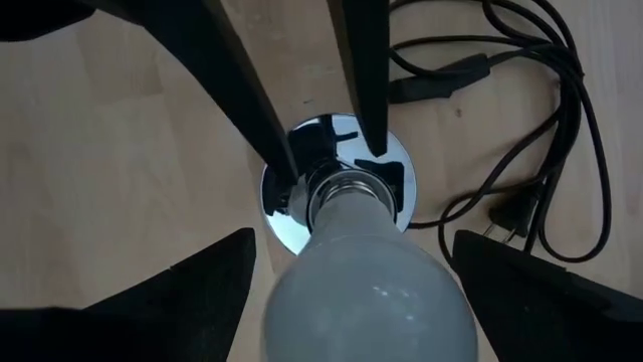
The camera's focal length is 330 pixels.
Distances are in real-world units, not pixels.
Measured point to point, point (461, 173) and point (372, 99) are 163 mm apart.
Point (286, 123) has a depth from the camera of 221 mm.
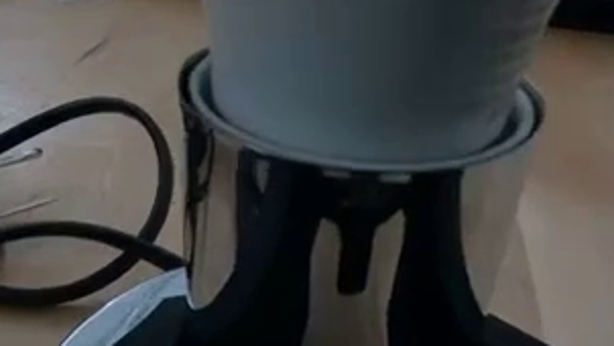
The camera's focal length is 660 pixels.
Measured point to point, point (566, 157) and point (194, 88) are 196 mm apart.
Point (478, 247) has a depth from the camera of 75 mm.
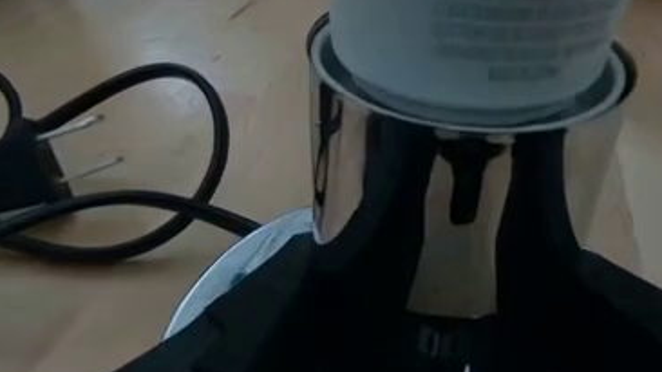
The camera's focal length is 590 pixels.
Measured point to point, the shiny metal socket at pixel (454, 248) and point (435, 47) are 26 mm apart.
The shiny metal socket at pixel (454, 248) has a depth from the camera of 73 mm.
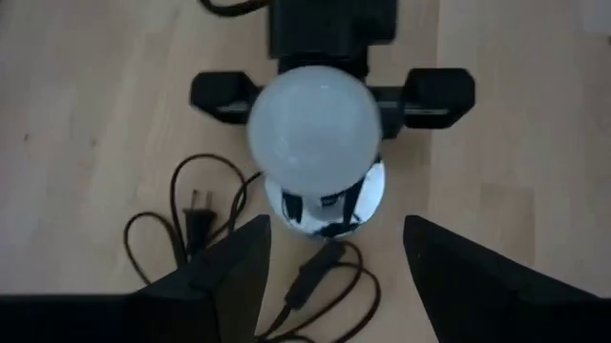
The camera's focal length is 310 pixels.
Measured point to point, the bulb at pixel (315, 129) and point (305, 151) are 10 mm apart.
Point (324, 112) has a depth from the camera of 121 mm.
